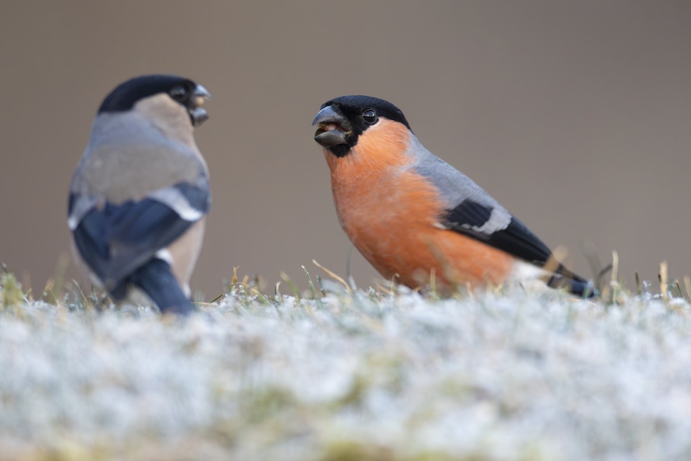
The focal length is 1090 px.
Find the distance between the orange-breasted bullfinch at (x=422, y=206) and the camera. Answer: Approximately 45.2 cm.
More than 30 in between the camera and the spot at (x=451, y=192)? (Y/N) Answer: N.
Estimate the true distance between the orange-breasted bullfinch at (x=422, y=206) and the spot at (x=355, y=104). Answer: Approximately 6.1 cm.
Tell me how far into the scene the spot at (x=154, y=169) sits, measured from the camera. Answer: Approximately 40.3 cm.
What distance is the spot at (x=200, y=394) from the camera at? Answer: Approximately 29.5 cm.
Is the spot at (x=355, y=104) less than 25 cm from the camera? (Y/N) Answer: N.
